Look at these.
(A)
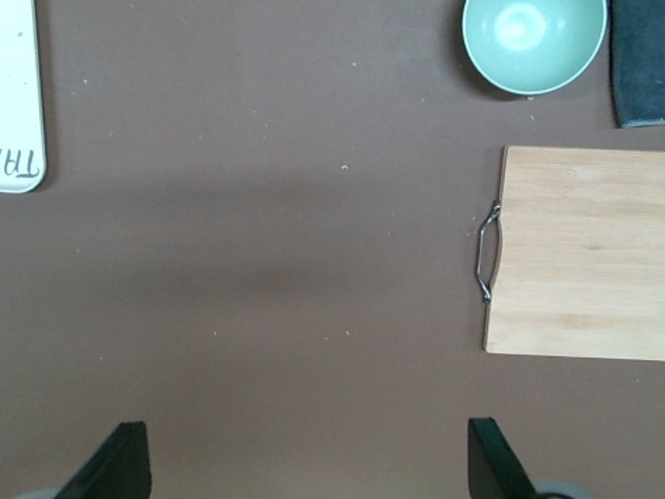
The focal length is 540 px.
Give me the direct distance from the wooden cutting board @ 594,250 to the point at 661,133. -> 5.6 inches
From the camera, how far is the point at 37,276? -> The point at 37,276 sits about 25.4 inches away.
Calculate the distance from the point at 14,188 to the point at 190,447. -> About 14.8 inches, straight-line.
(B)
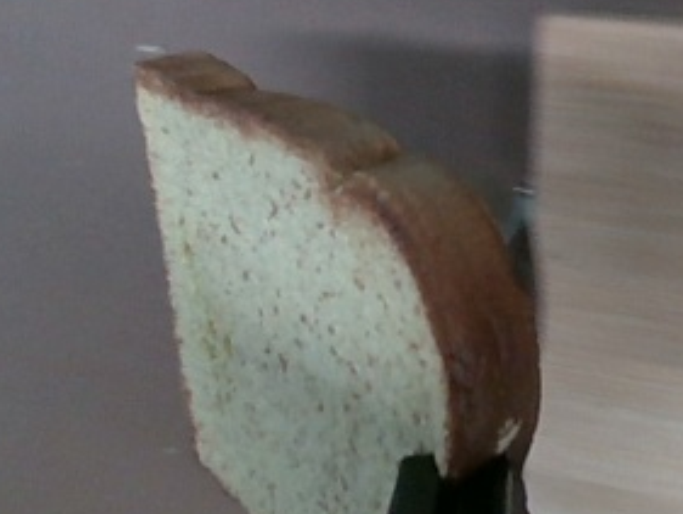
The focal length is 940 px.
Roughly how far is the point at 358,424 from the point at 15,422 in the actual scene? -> approx 16.2 inches
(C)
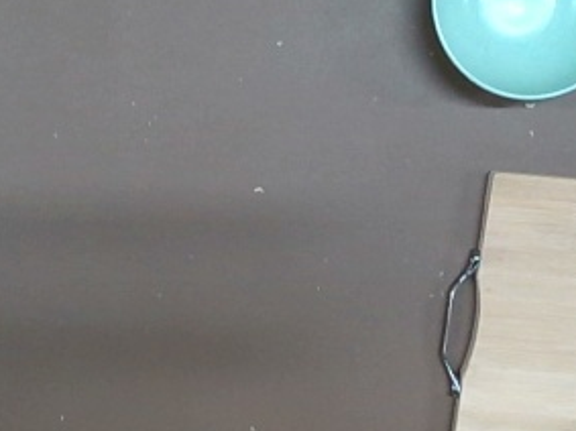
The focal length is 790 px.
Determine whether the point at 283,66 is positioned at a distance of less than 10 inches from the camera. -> No
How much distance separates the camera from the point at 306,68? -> Depth: 23.1 inches.
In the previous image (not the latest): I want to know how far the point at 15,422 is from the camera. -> It's 21.3 inches away.
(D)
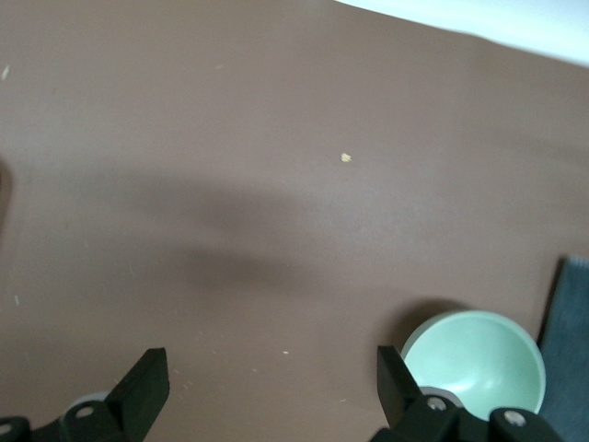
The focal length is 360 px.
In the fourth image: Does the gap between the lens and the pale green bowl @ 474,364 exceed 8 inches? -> Yes
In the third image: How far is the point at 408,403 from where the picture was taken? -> I'd estimate 24.4 inches.
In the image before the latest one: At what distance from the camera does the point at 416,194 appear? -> Around 23.5 inches.
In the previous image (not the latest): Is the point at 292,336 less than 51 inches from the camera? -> Yes
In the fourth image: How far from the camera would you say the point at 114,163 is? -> Roughly 14.5 inches from the viewpoint.
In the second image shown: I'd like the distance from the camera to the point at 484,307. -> About 5.9 inches from the camera.
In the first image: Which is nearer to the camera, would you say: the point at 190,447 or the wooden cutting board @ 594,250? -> The wooden cutting board @ 594,250 is in front.
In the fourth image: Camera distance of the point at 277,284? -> It's about 14.7 inches away.
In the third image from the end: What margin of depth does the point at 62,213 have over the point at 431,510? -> Close to 12.6 inches.
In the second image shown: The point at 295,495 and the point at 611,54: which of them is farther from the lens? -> The point at 611,54 is further away.
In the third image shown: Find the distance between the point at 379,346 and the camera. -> I'd say 24.2 inches.
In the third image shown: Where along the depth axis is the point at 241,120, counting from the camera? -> 23.4 inches or so.
